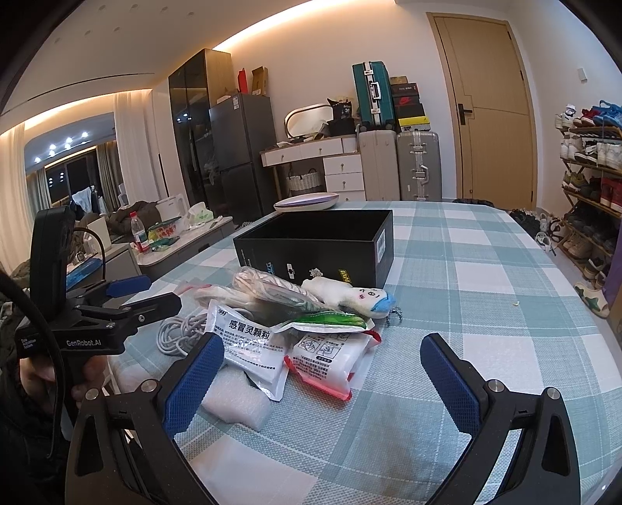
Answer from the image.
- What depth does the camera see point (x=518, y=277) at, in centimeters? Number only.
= 24.1
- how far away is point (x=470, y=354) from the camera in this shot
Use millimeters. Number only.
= 164
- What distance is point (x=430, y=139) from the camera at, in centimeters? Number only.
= 150.3
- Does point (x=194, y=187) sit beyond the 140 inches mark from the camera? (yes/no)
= no
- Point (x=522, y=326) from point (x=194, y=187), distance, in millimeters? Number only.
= 3450
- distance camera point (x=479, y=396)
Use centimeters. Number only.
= 5.7
